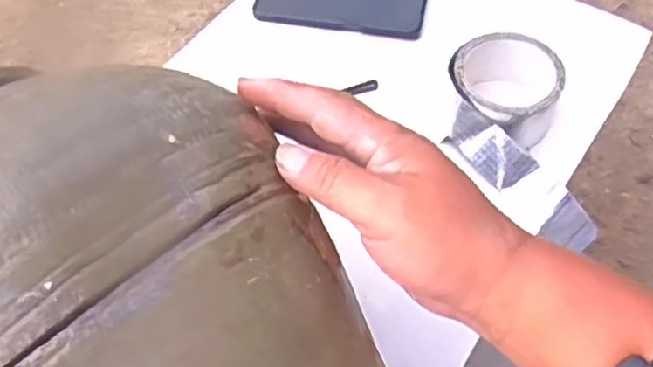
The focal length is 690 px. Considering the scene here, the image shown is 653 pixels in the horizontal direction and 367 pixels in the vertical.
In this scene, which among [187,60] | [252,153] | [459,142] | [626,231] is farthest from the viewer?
[626,231]

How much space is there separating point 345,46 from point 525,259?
389mm

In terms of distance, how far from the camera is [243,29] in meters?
0.66

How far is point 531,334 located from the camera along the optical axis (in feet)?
0.99

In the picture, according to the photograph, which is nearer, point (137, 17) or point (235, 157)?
point (235, 157)

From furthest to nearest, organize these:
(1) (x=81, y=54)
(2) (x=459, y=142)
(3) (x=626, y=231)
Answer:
(1) (x=81, y=54) > (3) (x=626, y=231) > (2) (x=459, y=142)

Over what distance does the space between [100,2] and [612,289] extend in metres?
1.17

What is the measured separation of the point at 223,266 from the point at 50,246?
66 mm

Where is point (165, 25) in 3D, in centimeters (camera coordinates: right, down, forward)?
(-28.2, -27.7, 120.7)

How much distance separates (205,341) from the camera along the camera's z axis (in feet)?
0.88

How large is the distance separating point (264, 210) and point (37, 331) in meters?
0.10

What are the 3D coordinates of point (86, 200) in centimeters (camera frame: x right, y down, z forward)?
(-9.2, 0.6, 26.6)

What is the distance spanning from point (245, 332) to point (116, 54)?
99.0 centimetres

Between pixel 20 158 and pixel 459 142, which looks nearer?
pixel 20 158

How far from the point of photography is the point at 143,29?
1211 mm

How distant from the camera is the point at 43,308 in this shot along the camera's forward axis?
254 millimetres

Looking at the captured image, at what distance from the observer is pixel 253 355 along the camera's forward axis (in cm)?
27.3

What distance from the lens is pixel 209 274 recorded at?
0.914ft

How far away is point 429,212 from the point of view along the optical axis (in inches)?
11.68

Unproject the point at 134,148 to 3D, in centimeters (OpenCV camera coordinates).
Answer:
(-7.8, -1.4, 28.0)

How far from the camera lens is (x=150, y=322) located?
0.873ft
